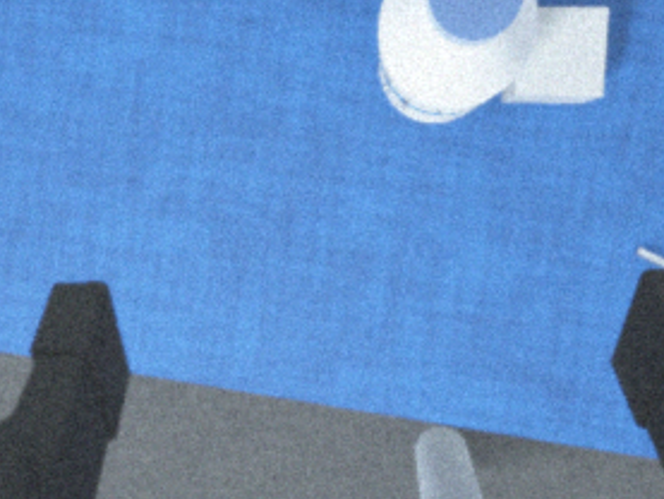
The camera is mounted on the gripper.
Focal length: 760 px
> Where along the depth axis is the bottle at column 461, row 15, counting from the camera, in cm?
24.1 centimetres
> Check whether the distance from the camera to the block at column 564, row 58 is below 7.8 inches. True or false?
false
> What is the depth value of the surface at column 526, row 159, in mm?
423 millimetres
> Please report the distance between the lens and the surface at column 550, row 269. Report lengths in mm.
428 millimetres
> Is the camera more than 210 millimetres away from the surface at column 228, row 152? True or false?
true
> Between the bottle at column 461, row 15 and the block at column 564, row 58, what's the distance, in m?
0.153 metres
